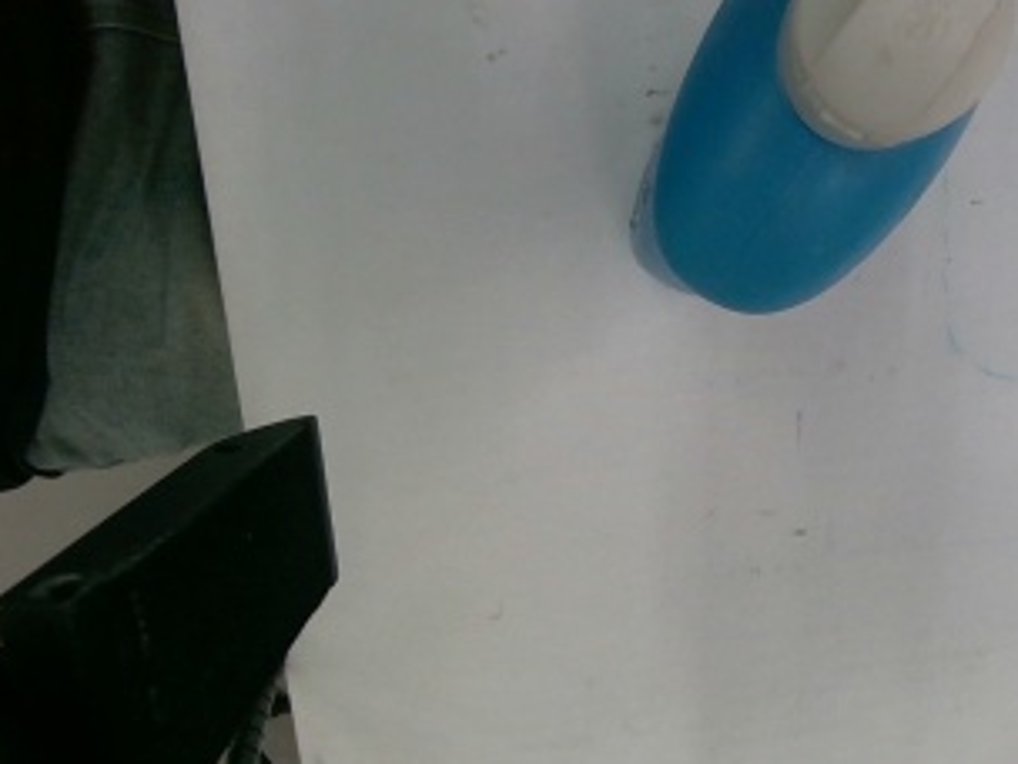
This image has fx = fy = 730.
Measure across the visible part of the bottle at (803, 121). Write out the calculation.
Physical size ≈ 4.9 cm
Opposite edges: (691, 65), (928, 183)
Size in pixels = √((928 - 691)² + (183 - 65)²) = 265 px
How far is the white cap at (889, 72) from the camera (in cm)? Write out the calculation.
Physical size ≈ 3.1 cm
Opposite edges: (785, 72), (996, 72)
Size in pixels = 996 - 785 = 211 px
Depth = focal length × physical size / size in pixels = 730 × 3.1 / 211 = 10.7 cm
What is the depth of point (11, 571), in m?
0.981
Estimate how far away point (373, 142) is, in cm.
28.6
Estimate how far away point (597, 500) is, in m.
0.313
